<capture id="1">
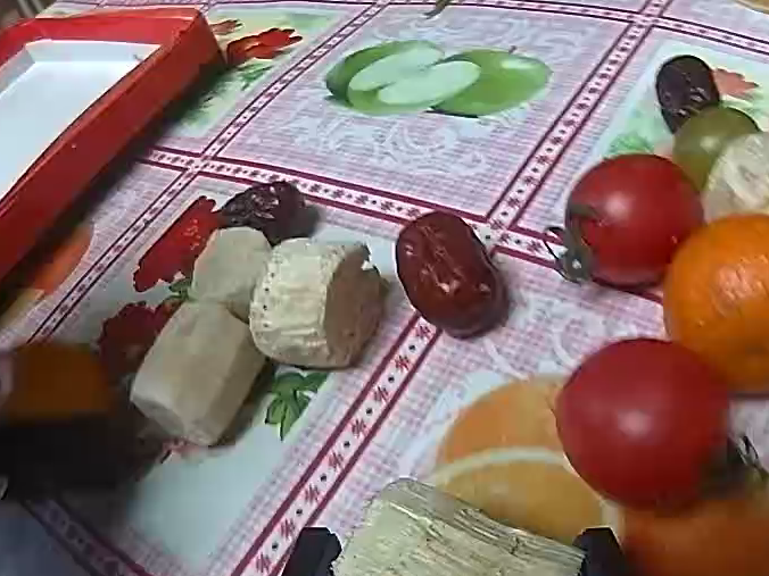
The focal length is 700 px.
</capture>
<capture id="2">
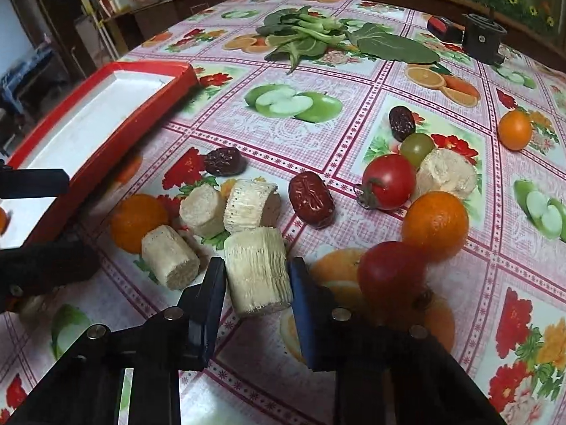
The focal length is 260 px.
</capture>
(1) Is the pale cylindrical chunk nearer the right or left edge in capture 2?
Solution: left
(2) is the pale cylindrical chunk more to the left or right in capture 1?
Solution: left
